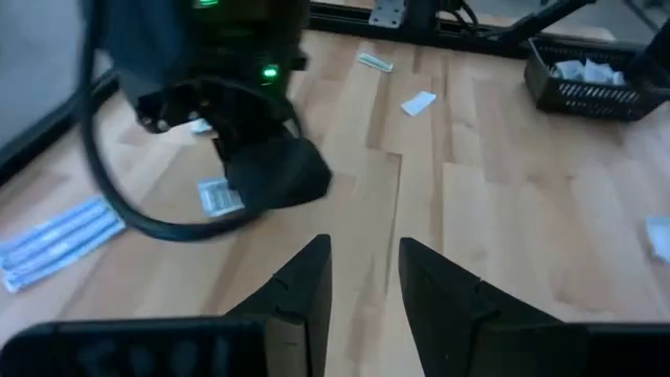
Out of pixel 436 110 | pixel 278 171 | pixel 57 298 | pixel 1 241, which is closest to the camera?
pixel 278 171

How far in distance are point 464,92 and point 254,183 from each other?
0.359m

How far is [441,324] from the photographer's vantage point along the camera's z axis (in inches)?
2.90

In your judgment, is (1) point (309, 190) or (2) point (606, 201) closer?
(1) point (309, 190)

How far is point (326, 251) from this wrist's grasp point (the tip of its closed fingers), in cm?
2.2

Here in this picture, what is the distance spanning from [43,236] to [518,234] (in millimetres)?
408

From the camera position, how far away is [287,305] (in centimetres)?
6.3

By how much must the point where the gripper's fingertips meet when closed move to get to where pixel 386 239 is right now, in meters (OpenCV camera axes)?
(0.032, 0.022, 0.185)

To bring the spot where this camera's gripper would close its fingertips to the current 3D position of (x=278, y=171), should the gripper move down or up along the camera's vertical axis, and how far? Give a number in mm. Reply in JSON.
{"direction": "up", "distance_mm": 32}

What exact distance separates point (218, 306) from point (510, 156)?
13.07 inches

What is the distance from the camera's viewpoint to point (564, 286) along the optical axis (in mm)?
272

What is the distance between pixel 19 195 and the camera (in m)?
0.304

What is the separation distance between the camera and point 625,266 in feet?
0.943

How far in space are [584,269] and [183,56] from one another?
332 millimetres

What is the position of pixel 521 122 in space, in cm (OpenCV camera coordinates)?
(23.1, -8.7, 42.2)

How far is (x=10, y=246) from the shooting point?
269 millimetres

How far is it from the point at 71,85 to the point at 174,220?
259 millimetres

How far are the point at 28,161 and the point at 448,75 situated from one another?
0.511m

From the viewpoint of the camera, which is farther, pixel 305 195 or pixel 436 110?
pixel 436 110

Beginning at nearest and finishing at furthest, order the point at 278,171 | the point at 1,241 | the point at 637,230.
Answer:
the point at 278,171
the point at 1,241
the point at 637,230

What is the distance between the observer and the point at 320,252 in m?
0.091

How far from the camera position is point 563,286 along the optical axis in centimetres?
27.2

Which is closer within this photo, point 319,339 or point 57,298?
point 319,339

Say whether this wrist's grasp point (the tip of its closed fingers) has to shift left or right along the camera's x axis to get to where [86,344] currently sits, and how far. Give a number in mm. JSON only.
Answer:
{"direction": "left", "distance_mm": 37}

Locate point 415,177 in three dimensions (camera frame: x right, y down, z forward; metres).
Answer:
(0.079, -0.014, 0.347)

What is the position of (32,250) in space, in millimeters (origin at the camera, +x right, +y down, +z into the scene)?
(-243, 47, 267)

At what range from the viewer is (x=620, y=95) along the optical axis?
402 mm
